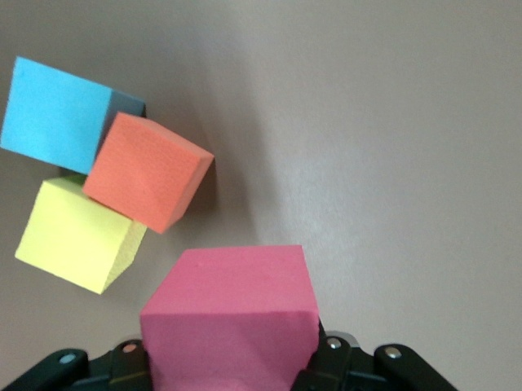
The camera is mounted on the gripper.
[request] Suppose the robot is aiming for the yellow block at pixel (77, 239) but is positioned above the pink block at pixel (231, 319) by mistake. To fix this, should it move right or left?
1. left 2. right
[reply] 1. left
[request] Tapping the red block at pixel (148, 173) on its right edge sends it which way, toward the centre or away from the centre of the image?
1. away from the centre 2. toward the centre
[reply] 1. away from the centre
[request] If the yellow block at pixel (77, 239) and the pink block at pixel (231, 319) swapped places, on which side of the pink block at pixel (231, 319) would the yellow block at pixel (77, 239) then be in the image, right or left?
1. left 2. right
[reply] 2. right
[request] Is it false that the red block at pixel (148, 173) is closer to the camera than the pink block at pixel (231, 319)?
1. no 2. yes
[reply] 2. yes
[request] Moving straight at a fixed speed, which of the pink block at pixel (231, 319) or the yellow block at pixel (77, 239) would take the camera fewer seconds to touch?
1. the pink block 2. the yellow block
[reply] 1. the pink block
